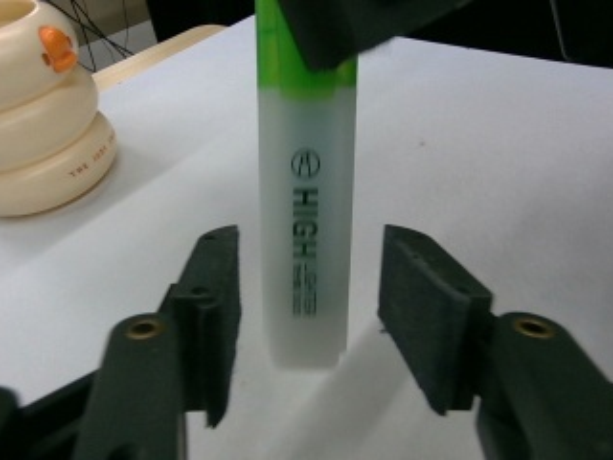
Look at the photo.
At which pixel can you see the highlighter, and how far away, in mm? If something is missing from the image, reply n/a.

(x=305, y=221), 110 millimeters

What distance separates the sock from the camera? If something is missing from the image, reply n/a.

n/a

